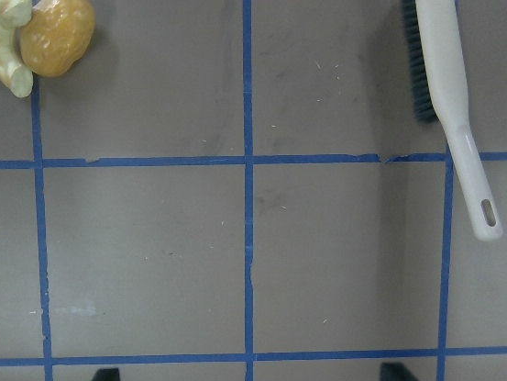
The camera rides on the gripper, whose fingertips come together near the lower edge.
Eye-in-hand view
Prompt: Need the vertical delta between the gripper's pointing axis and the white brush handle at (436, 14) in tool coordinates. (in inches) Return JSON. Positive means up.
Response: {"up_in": 9.4}

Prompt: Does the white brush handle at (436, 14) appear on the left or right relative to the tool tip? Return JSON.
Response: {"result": "right"}

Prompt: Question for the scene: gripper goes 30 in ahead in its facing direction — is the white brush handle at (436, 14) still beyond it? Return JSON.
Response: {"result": false}

